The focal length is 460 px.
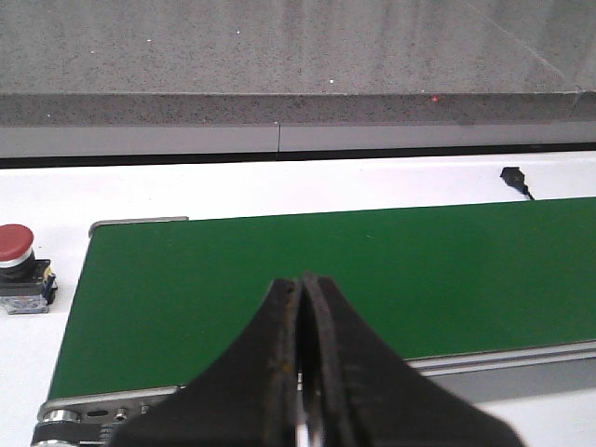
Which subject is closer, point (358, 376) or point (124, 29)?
point (358, 376)

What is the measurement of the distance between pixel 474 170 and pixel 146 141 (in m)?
0.418

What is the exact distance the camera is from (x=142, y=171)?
0.555m

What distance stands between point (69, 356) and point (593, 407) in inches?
15.04

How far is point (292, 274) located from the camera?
0.357 meters

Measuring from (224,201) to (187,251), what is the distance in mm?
161

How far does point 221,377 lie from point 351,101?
50.4 cm

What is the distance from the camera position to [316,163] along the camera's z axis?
0.592 m

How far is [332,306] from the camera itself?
0.327 ft

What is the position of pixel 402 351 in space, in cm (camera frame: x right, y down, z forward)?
(7.0, 10.0, 31.0)

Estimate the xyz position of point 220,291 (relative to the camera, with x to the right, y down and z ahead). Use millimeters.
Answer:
(-58, 65, 340)

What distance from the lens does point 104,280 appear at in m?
0.341

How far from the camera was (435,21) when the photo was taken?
764mm

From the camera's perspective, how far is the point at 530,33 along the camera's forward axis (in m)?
0.742

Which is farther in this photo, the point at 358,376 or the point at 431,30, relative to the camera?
the point at 431,30

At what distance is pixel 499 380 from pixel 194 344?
23.7 centimetres

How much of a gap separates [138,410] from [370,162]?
1.359 ft

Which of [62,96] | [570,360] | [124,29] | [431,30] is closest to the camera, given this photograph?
[570,360]

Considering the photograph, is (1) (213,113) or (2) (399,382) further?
(1) (213,113)

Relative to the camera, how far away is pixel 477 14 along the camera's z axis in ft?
2.634

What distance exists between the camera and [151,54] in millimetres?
586

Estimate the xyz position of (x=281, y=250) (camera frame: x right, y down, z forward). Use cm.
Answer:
(-1.4, 3.9, 37.4)

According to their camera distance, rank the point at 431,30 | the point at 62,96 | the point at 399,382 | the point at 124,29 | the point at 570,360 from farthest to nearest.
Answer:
the point at 431,30 > the point at 124,29 > the point at 62,96 > the point at 570,360 > the point at 399,382
